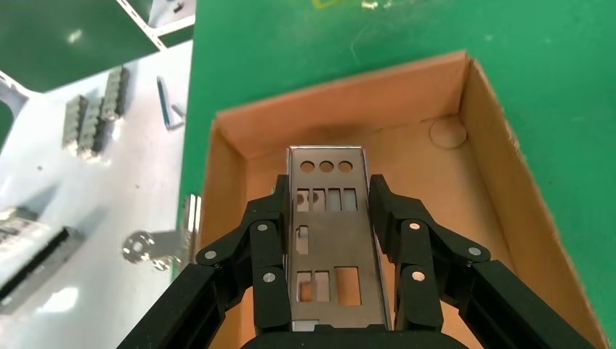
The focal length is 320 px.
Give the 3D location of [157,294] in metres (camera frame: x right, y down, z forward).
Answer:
(-0.174, 0.135, 0.363)

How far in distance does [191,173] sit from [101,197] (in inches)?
10.61

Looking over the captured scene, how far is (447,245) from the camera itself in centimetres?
10.9

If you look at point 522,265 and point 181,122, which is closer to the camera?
point 522,265

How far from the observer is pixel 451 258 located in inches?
4.22

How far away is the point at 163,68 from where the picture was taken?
1.839 ft

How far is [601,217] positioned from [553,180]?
0.03 m

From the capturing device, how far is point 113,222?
1.417ft

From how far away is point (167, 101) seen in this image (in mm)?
514

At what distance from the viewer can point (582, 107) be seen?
0.21 meters

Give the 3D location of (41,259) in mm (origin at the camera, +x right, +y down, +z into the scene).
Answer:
(-352, 107, 413)

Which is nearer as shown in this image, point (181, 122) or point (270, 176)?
point (270, 176)

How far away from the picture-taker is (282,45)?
12.71 inches

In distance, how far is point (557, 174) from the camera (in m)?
0.20

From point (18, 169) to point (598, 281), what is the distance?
76.8cm

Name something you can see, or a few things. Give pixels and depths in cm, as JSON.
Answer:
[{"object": "plate", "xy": [330, 240], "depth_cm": 15.3}, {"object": "box floor", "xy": [420, 182], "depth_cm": 21.9}]

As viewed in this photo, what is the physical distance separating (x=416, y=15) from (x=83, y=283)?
1.617ft
